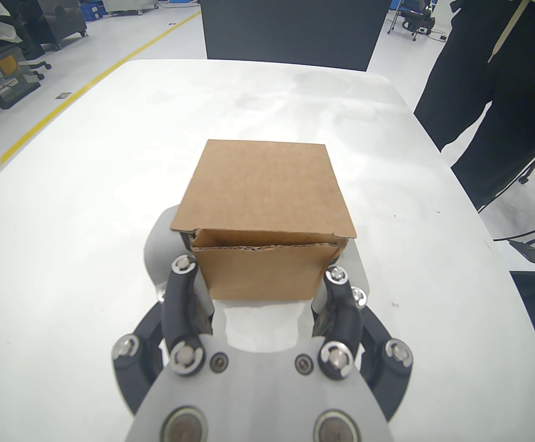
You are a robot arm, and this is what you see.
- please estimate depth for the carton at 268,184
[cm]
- It's roughly 11.5 cm from the lens.
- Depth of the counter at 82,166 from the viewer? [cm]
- I'd estimate 23.8 cm.
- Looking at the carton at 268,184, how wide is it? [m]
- roughly 0.089 m
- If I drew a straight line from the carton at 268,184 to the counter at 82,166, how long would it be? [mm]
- 263 mm
